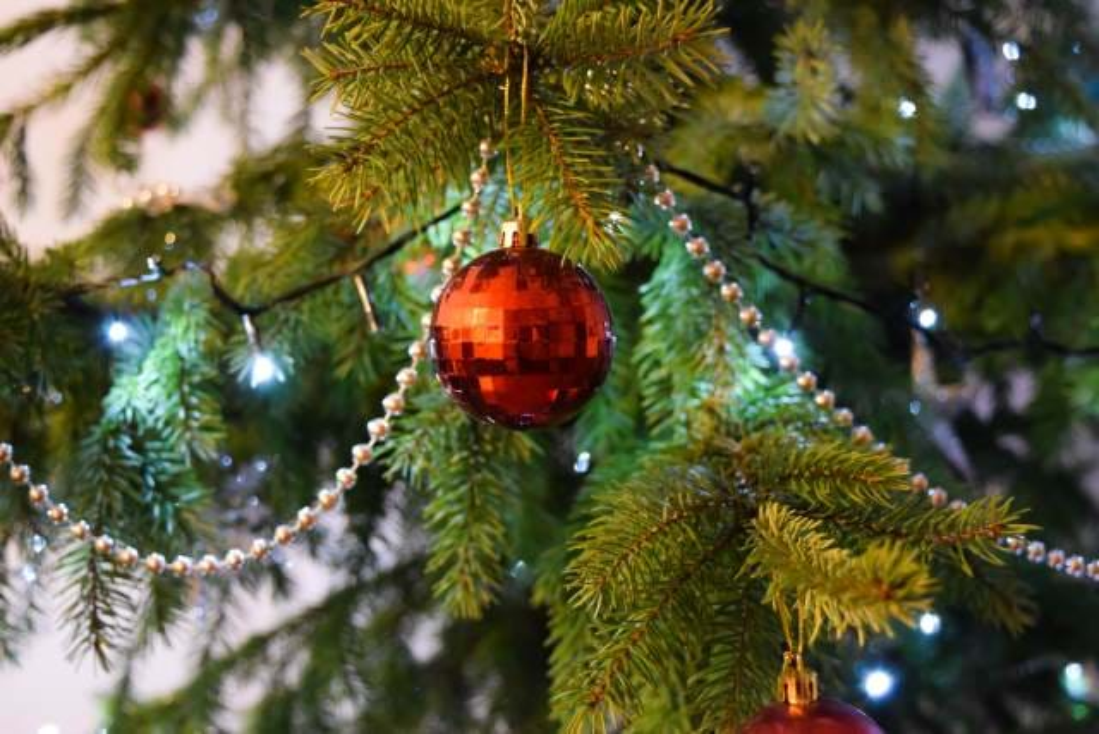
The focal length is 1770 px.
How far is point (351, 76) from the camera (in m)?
0.592
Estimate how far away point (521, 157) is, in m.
0.604
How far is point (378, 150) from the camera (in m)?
0.588
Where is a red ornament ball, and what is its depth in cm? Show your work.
Pixel: (521, 337)
Endpoints: (449, 282), (595, 391)
Span in pixels = √((595 − 449)² + (391 − 282)²) = 182 px
Physical span ≈ 6.0 cm
Depth = focal length × physical span / span in pixels = 1770 × 6.0 / 182 = 58.4 cm
